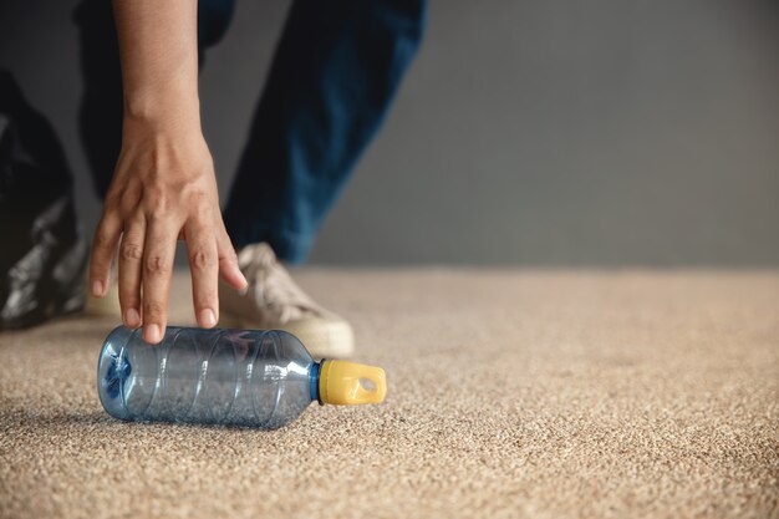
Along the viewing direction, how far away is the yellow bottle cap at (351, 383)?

Around 83.1 centimetres.

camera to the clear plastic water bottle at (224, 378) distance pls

Around 89.1 centimetres.

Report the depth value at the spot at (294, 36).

Around 125.3 centimetres.

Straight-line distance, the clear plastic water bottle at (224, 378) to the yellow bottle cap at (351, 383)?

Around 11.2 centimetres.

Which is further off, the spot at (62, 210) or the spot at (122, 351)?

The spot at (62, 210).

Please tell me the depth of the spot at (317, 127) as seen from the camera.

Around 125.7 centimetres.

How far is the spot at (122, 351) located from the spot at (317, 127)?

Around 42.6 centimetres.

